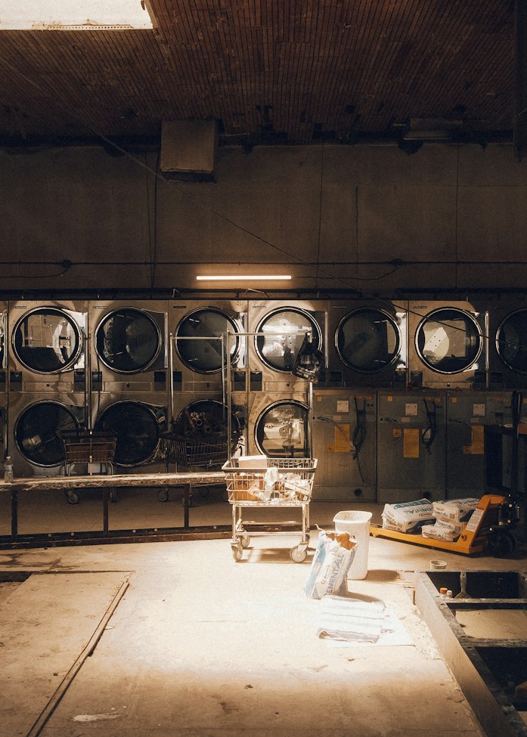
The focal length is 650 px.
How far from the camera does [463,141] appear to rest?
8.16 m

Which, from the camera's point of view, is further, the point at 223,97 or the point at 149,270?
the point at 149,270

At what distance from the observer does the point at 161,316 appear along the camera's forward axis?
25.0 feet

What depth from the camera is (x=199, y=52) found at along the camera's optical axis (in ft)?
18.9

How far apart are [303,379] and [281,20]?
3.74 meters

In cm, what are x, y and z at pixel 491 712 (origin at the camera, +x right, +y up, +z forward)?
(90, -136, 257)

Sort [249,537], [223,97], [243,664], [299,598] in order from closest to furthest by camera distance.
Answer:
1. [243,664]
2. [299,598]
3. [249,537]
4. [223,97]

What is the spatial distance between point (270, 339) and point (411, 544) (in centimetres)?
312

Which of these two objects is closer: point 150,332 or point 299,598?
point 299,598

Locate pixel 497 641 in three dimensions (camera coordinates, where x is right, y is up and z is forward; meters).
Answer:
(1.13, -1.32, 3.15)

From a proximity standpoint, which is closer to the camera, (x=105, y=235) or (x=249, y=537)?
(x=249, y=537)

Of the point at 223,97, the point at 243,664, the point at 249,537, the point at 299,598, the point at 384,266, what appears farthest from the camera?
the point at 384,266

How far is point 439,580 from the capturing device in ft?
14.2

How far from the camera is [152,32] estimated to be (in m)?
5.35

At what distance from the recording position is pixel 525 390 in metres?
6.47

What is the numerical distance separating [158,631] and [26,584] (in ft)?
4.33

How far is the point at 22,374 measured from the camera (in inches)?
296

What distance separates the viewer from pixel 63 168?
27.3 feet

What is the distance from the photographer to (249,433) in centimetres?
744

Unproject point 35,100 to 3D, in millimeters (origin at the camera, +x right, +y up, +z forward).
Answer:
(-2453, 2887, 6943)

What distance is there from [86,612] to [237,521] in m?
1.49

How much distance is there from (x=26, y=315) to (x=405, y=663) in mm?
5910

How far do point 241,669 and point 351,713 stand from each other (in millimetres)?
624
